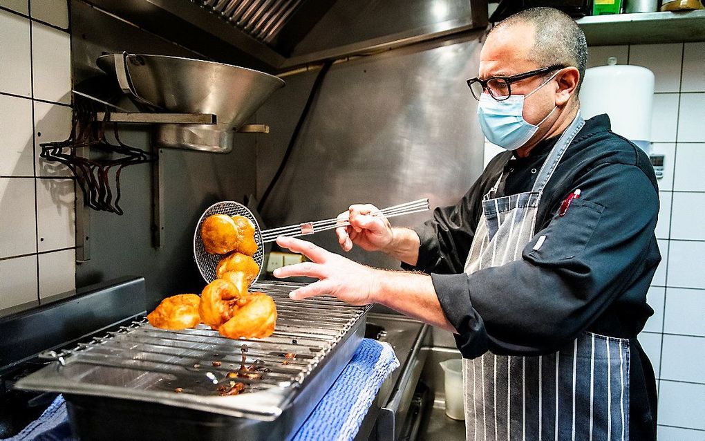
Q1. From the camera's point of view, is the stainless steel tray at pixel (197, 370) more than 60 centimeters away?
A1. Yes.

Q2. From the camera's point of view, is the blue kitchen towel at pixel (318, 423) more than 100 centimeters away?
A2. No.

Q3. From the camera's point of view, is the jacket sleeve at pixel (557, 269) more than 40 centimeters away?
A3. Yes.

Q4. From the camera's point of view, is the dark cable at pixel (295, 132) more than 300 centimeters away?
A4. No.

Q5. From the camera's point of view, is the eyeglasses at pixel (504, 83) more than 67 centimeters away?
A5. Yes.

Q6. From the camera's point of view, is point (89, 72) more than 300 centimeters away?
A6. No.

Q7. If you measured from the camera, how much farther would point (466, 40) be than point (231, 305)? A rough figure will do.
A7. 75 centimeters.

